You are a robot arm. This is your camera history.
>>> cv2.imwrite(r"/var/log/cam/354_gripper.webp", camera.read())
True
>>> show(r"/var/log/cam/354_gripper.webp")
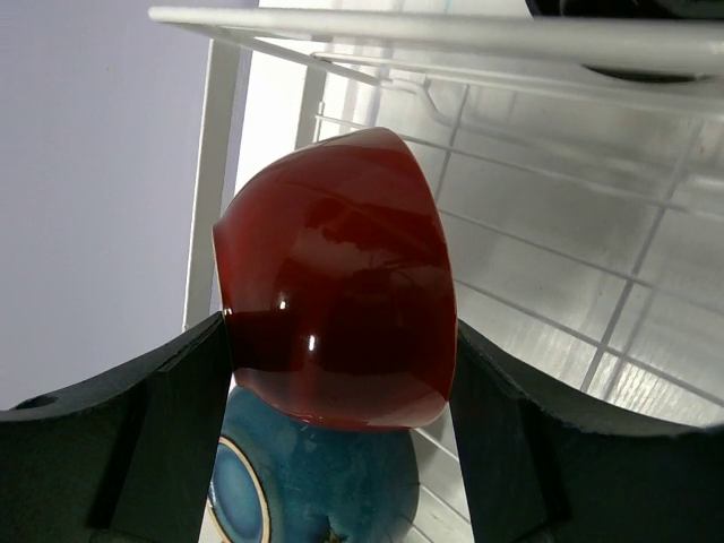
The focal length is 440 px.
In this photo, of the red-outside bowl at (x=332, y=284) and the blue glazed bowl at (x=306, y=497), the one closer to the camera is the red-outside bowl.
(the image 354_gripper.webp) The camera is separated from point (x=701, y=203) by 16.8 cm.
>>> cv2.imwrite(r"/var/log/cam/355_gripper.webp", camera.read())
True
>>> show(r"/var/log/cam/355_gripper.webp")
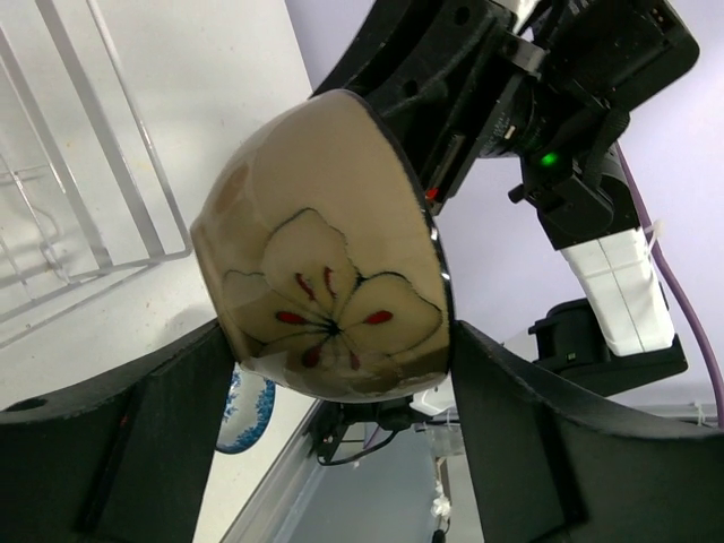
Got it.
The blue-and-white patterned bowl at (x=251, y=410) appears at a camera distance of 46.5 cm.
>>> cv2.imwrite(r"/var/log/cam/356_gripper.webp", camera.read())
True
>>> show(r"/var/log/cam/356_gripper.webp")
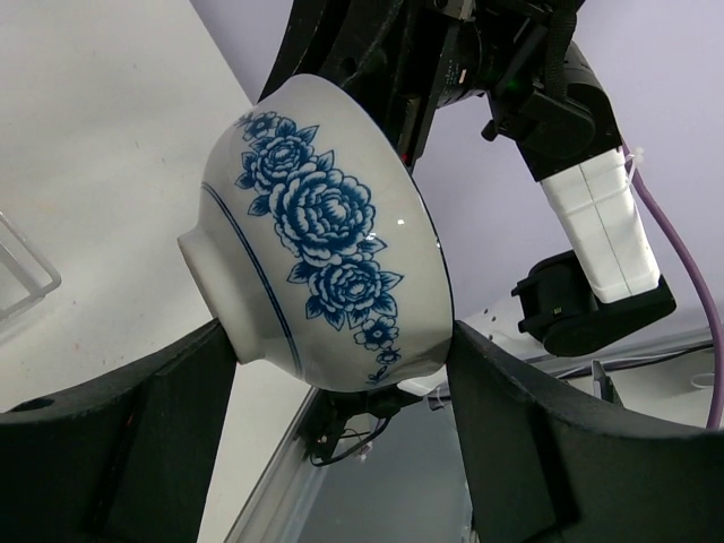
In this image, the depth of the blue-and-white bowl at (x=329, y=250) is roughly 11.7 cm.
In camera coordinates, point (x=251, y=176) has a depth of 12.3 cm.
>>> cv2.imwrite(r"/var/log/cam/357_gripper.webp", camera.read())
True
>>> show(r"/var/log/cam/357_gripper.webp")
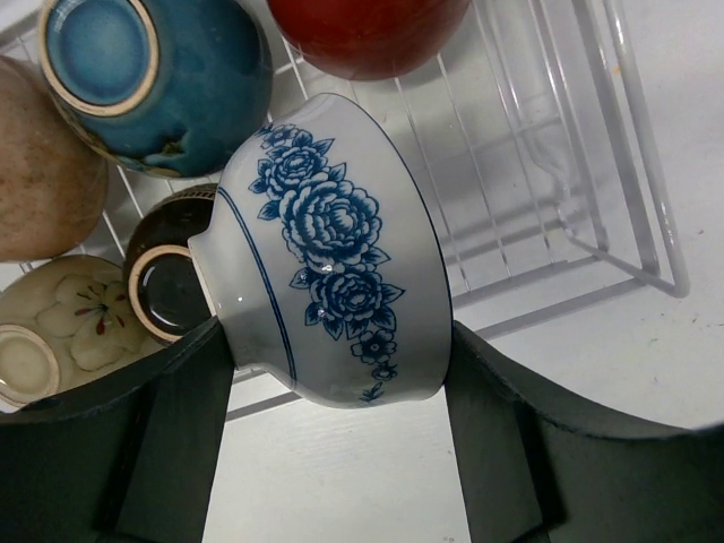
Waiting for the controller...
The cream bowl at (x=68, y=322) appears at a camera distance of 25.6 cm.
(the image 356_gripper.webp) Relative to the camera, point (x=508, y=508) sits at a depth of 8.6 cm.
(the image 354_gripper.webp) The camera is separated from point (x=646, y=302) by 18.4 cm.
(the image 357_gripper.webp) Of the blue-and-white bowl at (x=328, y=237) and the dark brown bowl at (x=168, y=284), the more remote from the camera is the dark brown bowl.
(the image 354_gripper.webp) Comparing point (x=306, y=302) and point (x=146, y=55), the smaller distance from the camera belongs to point (x=306, y=302).
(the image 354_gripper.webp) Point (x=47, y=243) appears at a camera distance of 31.1 cm.
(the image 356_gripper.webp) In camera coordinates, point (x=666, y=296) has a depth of 38.5 cm.
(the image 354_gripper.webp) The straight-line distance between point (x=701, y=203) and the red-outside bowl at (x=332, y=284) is 15.0 cm.
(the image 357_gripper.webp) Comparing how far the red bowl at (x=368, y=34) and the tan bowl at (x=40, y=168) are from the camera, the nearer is the red bowl.
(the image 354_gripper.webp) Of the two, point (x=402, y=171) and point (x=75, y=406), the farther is point (x=402, y=171).
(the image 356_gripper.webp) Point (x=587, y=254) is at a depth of 37.3 cm.
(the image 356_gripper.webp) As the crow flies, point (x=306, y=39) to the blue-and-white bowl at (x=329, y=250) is 11.6 cm.
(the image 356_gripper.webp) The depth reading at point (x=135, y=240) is 49.0 cm.
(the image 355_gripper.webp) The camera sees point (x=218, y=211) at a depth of 12.9 cm.
